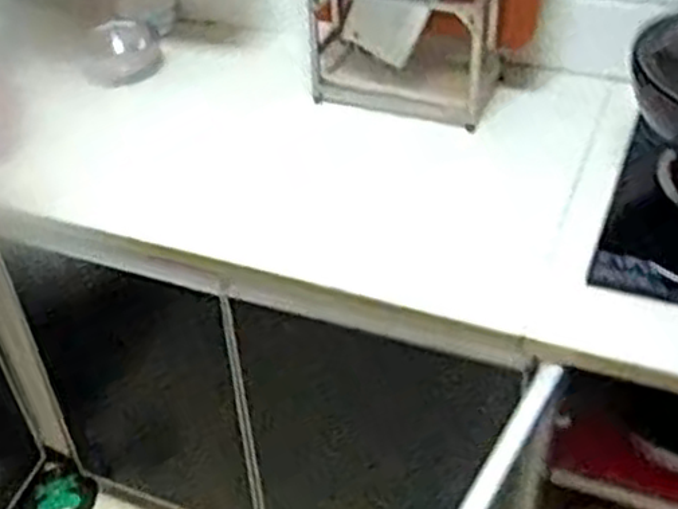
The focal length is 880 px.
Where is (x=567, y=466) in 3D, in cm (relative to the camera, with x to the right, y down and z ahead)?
(31.9, 30.1, 127.6)

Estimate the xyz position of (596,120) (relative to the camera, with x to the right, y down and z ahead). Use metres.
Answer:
(0.327, -0.171, 1.177)

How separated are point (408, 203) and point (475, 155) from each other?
135 mm

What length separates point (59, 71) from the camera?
137.3 cm

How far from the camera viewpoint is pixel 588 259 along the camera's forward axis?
106.0 centimetres

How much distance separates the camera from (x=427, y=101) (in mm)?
1245

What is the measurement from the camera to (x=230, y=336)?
46.83 inches

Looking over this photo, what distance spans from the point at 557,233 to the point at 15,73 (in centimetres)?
85.5

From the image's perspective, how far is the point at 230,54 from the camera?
137.7cm

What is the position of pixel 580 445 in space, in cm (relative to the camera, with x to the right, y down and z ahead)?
(33.0, 26.5, 124.9)

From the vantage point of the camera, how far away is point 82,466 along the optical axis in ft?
5.283

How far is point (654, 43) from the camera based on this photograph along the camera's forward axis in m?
1.044

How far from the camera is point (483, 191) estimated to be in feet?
4.058

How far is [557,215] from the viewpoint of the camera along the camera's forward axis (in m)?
1.124
